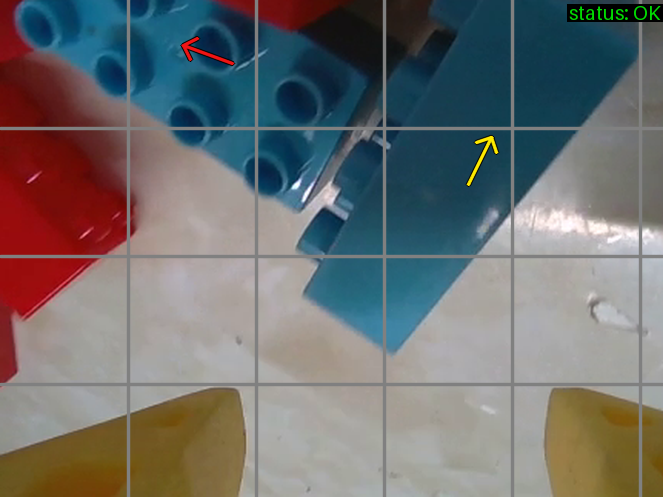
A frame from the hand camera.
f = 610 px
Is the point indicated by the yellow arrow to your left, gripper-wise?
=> no
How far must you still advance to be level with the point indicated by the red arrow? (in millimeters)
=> 35 mm
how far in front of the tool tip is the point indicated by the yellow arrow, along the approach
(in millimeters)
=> 5 mm
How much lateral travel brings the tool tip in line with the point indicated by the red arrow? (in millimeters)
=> 36 mm to the left
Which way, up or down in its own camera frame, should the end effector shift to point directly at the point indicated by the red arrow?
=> up
